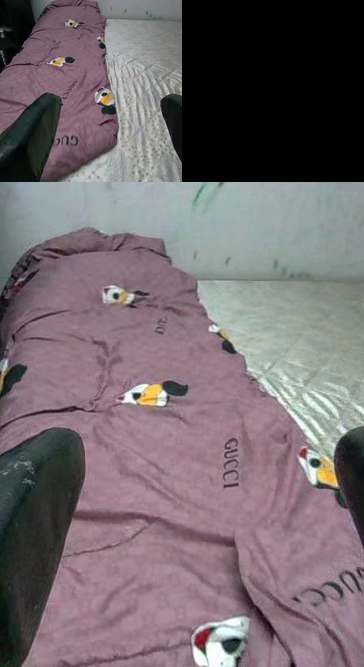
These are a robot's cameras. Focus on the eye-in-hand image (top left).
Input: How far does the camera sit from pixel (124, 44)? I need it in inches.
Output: That's 37.4 inches.
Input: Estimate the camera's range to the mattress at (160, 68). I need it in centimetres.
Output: Roughly 75.6 centimetres.
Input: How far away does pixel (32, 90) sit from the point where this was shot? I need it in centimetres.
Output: Depth: 61.2 centimetres.
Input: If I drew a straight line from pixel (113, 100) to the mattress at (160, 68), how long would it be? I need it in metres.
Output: 0.356 metres
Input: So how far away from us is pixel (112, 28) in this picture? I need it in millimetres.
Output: 1151 millimetres, roughly.
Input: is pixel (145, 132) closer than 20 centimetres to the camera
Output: no
